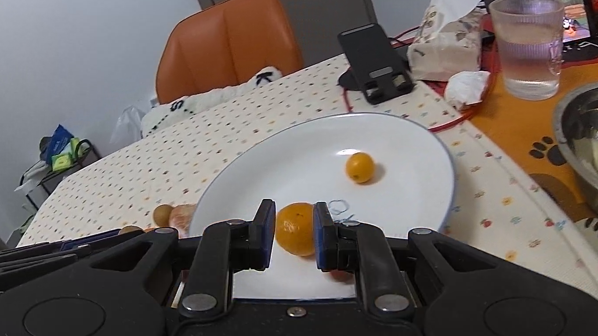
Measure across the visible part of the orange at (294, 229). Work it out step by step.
Real size ≈ 3.6 cm
Edges: (293, 203), (295, 254)
Size in pixels = sqrt((295 - 293)^2 + (254 - 203)^2) = 51 px
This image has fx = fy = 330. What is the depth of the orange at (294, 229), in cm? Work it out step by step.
Depth = focal length * real size / size in pixels = 330 * 3.6 / 51 = 23.3 cm
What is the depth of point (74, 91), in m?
1.638
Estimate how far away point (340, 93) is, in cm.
45.5
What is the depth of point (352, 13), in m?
1.758
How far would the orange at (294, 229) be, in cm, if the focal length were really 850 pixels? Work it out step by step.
Depth = focal length * real size / size in pixels = 850 * 3.6 / 51 = 60.0 cm
